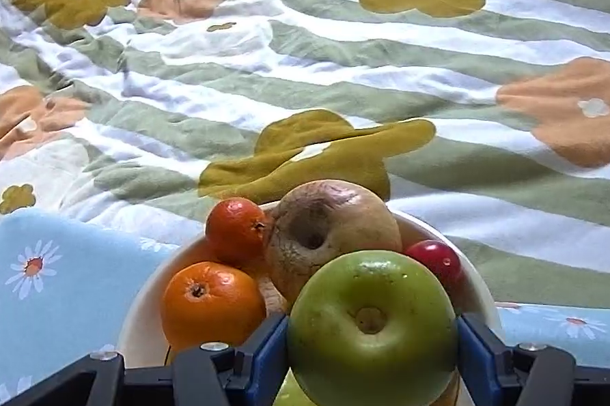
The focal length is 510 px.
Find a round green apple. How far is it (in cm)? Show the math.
Location: (372, 338)
Opposite edges: (287, 336), (455, 336)
Size in pixels = 455 - 287 = 168 px
Physical size ≈ 4.1 cm
Depth = focal length · physical size / size in pixels = 510 · 4.1 / 168 = 12.4 cm
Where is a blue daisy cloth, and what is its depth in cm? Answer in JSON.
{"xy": [46, 293], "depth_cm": 31.0}
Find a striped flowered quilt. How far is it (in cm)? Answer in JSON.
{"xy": [600, 138], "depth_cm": 62.4}
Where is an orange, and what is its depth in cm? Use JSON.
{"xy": [210, 301], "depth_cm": 24.1}
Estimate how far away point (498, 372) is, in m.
0.096
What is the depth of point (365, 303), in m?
0.122
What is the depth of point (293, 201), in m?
0.256
